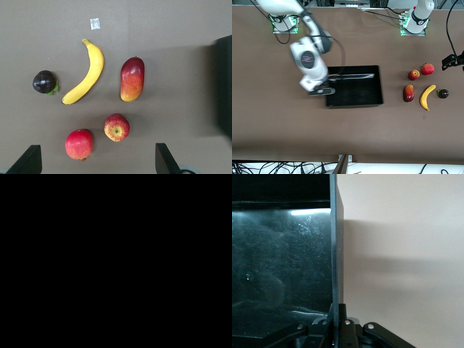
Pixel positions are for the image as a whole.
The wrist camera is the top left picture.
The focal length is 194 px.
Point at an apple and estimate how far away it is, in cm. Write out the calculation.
Position in the image: (117, 127)
Edges: (107, 118), (126, 137)
Apparent size = sqrt((126 - 107)^2 + (137 - 118)^2) = 27 px
True size ≈ 7.0 cm
Distance from the camera = focal length * true size / apparent size = 194 * 7.0 / 27 = 50.3 cm
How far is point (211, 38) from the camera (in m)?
0.54
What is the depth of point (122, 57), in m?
0.55
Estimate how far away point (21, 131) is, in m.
0.57
